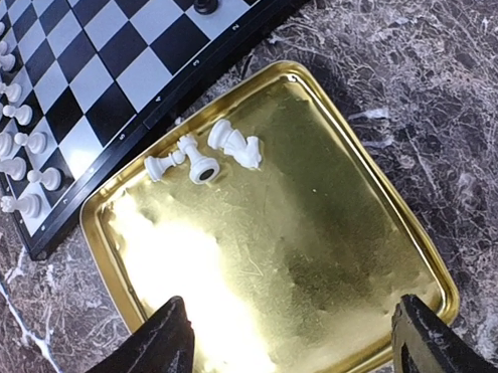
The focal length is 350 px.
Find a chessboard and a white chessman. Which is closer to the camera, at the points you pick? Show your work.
Chessboard: pixel (118, 34), depth: about 21.2 cm
White chessman: pixel (225, 139), depth: about 18.7 cm
Compare the depths: 18.7 < 21.2
Answer: white chessman
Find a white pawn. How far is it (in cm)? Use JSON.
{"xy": [22, 114], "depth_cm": 20.8}
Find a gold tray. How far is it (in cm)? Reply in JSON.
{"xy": [291, 255], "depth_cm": 18.1}
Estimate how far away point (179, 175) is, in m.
0.200
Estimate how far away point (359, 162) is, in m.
0.185
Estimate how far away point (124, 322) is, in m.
0.175
